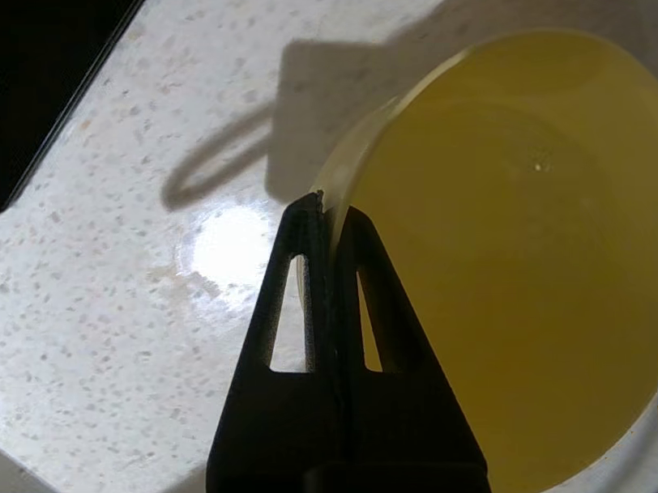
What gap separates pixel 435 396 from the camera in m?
0.085

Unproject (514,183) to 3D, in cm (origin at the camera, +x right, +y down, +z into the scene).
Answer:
(6.1, -2.1, 18.5)

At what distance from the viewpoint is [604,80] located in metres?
0.151

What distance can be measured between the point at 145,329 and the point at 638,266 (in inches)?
7.29

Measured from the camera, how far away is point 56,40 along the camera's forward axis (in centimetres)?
18.9

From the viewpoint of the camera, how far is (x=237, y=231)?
0.216 m

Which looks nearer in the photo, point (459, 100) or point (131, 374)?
point (459, 100)

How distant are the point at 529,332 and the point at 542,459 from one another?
4.1 centimetres

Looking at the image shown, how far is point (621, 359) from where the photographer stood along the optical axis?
0.555ft

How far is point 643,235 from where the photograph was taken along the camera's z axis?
0.559 ft

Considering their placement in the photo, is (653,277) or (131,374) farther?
(131,374)

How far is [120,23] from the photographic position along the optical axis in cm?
18.8

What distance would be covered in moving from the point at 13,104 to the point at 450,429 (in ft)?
0.656

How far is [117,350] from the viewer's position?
0.230 metres

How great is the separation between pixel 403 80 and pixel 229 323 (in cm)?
12.0

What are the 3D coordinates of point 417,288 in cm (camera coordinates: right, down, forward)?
(3.0, 1.5, 19.1)

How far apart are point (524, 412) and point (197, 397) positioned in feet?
0.448

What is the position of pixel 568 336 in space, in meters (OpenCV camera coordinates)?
(0.076, 0.029, 0.180)

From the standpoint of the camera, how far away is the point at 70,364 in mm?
231

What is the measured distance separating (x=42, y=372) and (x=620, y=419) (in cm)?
22.4
